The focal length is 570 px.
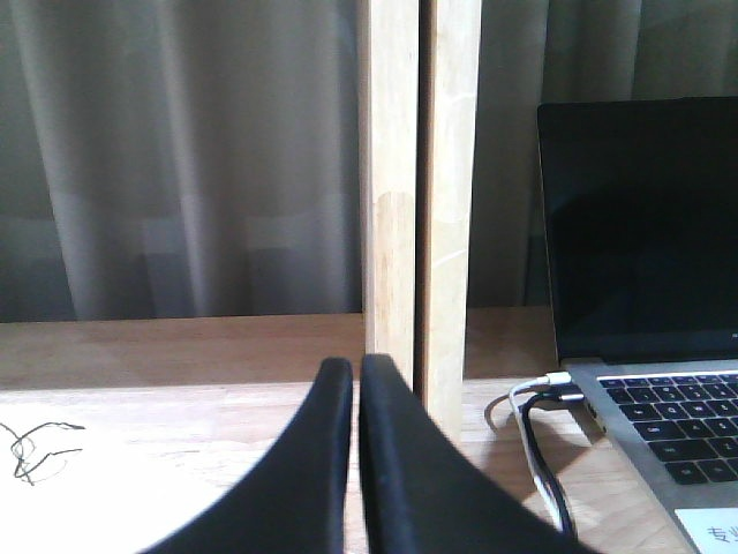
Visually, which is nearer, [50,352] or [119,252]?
[50,352]

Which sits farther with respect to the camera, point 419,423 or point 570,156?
point 570,156

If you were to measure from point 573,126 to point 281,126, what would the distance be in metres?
0.281

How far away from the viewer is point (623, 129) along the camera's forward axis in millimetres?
484

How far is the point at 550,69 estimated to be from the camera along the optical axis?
57.3 cm

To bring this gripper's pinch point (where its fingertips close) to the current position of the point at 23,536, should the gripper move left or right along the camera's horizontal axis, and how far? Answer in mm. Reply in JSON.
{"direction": "left", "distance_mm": 181}

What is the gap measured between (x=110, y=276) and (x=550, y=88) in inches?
19.68

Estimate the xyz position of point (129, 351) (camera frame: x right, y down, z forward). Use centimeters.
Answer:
(-21.0, 8.9, 53.1)

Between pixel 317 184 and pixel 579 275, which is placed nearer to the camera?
pixel 579 275

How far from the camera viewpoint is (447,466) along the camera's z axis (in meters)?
0.078

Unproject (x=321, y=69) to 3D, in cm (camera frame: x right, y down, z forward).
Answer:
(-3.6, -18.6, 57.5)

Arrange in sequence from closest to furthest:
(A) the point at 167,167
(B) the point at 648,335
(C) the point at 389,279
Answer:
1. (C) the point at 389,279
2. (B) the point at 648,335
3. (A) the point at 167,167

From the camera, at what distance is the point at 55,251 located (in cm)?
61.0

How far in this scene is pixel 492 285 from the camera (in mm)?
629

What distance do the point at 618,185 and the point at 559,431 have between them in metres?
0.210

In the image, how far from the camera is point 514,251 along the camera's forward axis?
2.052 ft

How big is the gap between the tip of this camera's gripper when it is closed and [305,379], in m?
0.363

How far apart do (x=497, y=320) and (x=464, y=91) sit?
395 millimetres

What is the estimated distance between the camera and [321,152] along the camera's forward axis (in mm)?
598

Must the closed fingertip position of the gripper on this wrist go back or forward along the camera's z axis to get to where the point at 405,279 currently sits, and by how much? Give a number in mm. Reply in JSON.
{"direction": "forward", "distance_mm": 126}

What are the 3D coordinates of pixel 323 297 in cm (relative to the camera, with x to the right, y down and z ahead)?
(-3.8, 4.8, 64.3)

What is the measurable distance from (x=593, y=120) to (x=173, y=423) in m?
0.413

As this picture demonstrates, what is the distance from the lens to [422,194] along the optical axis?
24.6cm

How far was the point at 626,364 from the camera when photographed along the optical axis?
46.1cm

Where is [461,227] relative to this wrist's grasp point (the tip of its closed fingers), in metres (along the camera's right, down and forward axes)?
(0.045, -0.041, 0.124)

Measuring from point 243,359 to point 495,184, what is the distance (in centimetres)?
31.2

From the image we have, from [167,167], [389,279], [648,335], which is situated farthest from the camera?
[167,167]
